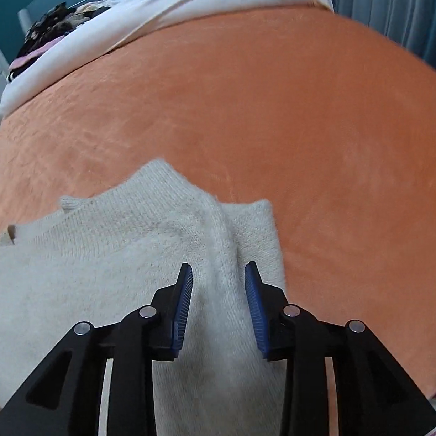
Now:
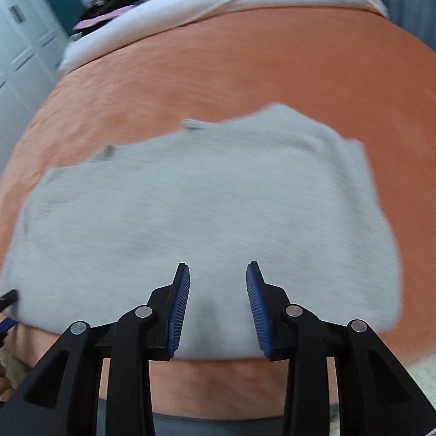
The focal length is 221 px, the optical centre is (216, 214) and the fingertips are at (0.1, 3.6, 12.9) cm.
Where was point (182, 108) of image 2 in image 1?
[71, 172]
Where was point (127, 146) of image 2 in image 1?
[25, 226]
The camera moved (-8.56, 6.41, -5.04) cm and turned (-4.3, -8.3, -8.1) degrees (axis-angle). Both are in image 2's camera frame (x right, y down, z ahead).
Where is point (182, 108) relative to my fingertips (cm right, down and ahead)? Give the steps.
Same point in image 1: (71, 172)
Lens distortion: too large to triangulate
Depth ≈ 30.2 cm
Right of the camera ≈ -5.2 cm
Down from the camera ≈ -16.1 cm
Offset = (right, down, depth) - fingertips = (-5.2, -16.1, 30.2) - (0.1, 3.6, 12.9) = (-5.3, -19.7, 17.3) cm
Would the fingertips close on that exact spot? no
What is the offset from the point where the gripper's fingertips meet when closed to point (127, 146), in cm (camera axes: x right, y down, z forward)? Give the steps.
Same point in image 1: (25, 226)
Lens distortion: too large to triangulate
Depth ≈ 27.9 cm
Right of the camera ≈ -12.5 cm
Down from the camera ≈ -9.6 cm
Offset = (right, down, depth) - fingertips = (-12.5, -9.6, 27.9) - (0.1, 3.6, 12.9) = (-12.6, -13.2, 15.0) cm
Would the fingertips close on that exact spot? no
